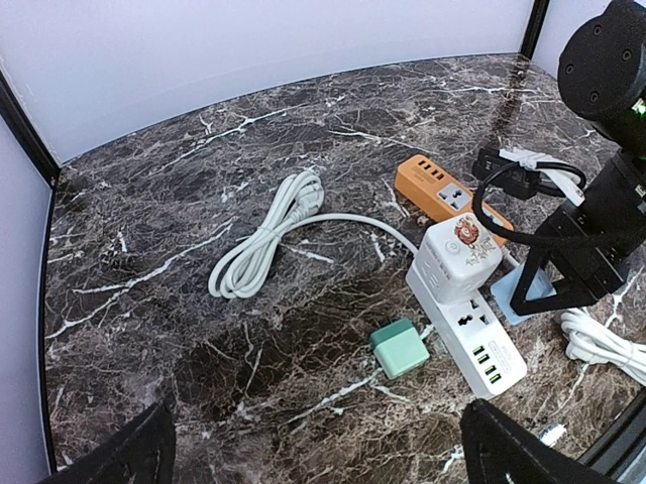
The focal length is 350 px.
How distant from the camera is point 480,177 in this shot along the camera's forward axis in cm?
24.9

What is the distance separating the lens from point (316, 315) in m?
0.342

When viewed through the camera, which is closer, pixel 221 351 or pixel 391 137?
pixel 221 351

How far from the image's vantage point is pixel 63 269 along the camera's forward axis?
1.254 ft

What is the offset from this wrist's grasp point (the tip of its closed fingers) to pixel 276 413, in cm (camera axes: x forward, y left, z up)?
(19.5, 3.8, -10.1)

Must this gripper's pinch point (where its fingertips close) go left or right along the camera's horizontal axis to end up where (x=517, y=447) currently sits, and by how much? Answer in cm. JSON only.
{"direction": "right", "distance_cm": 4.5}

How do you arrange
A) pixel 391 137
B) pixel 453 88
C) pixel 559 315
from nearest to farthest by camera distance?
pixel 559 315, pixel 391 137, pixel 453 88

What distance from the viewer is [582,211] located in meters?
0.180

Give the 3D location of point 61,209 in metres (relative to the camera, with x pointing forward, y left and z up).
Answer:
(0.446, 0.402, 0.054)

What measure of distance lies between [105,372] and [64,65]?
1.584ft

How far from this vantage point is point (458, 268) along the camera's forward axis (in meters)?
0.263

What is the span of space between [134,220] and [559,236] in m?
0.467

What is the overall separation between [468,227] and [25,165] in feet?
2.236

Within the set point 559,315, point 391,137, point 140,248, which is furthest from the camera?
point 391,137

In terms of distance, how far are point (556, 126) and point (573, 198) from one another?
49.4 centimetres

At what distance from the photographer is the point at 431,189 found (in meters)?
0.393

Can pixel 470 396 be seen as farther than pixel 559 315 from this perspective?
No

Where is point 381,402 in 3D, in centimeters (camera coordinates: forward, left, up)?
(28.9, -6.0, -14.5)

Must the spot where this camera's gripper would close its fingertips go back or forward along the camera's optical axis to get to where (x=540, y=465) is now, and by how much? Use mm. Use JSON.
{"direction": "back", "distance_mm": 40}

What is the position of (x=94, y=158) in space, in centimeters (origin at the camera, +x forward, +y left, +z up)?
(50.9, 38.5, 14.8)

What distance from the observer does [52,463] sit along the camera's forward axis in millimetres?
247

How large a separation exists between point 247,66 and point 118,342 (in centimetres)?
50.2

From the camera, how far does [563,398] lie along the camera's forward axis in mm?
270

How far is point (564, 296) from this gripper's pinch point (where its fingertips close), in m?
0.207

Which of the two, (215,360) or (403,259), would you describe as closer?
(215,360)

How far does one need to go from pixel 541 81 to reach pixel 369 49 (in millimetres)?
421

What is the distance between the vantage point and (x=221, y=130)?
52.2 centimetres
